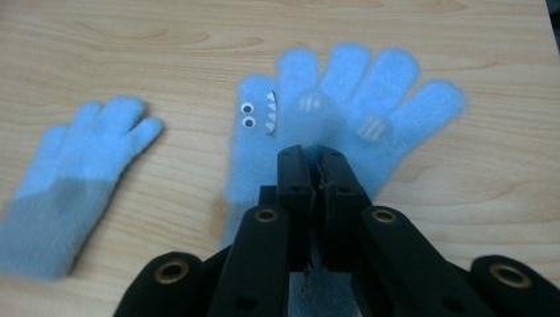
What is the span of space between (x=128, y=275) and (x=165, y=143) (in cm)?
8.8

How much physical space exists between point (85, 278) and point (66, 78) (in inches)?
6.75

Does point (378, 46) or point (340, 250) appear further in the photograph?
point (378, 46)

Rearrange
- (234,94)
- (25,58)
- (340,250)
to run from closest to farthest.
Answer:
1. (340,250)
2. (234,94)
3. (25,58)

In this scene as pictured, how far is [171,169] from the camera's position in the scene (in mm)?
195

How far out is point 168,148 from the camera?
20.3 cm

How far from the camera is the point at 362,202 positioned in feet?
0.25

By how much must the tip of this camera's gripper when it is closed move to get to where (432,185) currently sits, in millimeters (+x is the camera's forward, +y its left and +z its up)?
(62, -85, -10)

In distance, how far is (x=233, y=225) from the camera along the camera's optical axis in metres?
0.17

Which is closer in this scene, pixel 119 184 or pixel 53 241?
pixel 53 241

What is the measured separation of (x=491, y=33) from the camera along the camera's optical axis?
0.736 ft

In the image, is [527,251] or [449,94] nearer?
[527,251]

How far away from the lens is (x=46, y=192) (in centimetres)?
17.6

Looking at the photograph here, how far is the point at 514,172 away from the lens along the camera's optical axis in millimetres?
173

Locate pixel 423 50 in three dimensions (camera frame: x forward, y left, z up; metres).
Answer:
(0.223, -0.112, 0.084)

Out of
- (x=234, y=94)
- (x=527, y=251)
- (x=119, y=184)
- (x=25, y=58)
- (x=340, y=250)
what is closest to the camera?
(x=340, y=250)

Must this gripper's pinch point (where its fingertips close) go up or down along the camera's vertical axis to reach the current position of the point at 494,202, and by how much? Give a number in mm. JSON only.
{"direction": "down", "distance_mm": 20}

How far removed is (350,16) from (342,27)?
0.050 feet

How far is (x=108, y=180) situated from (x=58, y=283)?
0.07 metres

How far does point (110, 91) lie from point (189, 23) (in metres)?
0.09

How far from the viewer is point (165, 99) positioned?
0.22 meters

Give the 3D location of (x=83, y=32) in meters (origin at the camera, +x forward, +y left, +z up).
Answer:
(0.269, 0.185, 0.119)

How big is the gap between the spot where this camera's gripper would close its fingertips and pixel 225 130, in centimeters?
10.8

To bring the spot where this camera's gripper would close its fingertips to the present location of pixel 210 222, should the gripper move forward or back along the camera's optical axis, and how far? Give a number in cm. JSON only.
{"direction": "forward", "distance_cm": 6.4}

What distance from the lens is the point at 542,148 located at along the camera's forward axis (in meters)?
0.18

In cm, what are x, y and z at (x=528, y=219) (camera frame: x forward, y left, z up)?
(16.0, -14.0, -3.5)

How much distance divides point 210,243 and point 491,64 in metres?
0.24
